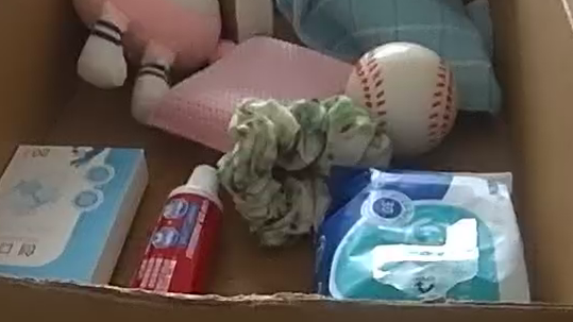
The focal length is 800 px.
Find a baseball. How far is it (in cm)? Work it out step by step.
Location: (400, 96)
Endpoints: (373, 50), (443, 138)
Apparent span = sqrt((443 - 373)^2 + (138 - 50)^2) = 112 px
True span ≈ 5.6 cm
Distance = focal length * true span / apparent span = 800 * 5.6 / 112 = 40.0 cm
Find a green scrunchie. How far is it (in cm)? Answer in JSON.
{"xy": [290, 159], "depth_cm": 36.2}
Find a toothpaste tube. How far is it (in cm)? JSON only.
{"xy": [179, 234], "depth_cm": 35.1}
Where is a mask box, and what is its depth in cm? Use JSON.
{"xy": [54, 214], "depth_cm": 37.2}
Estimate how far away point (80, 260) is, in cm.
34.5
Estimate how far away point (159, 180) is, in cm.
41.1
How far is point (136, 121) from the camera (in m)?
0.450
